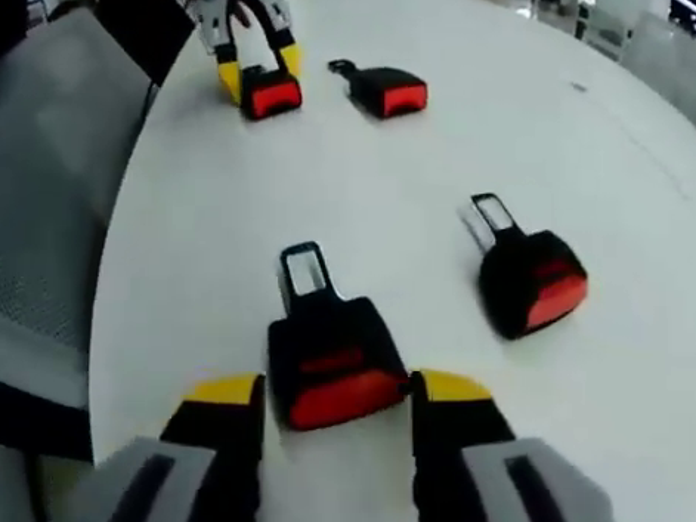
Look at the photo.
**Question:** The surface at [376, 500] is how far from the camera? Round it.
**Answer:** Relative to the camera, the surface at [376, 500] sits at a depth of 10 cm.

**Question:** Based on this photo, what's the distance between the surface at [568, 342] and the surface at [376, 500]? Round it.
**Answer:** distance from the surface at [568, 342] to the surface at [376, 500] is roughly 12 cm

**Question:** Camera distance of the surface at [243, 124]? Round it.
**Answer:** Seen from the camera, the surface at [243, 124] lies at a depth of 25 cm.

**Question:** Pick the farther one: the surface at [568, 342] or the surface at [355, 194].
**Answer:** Between the surface at [568, 342] and the surface at [355, 194], the one lying at greater depth is the surface at [355, 194].

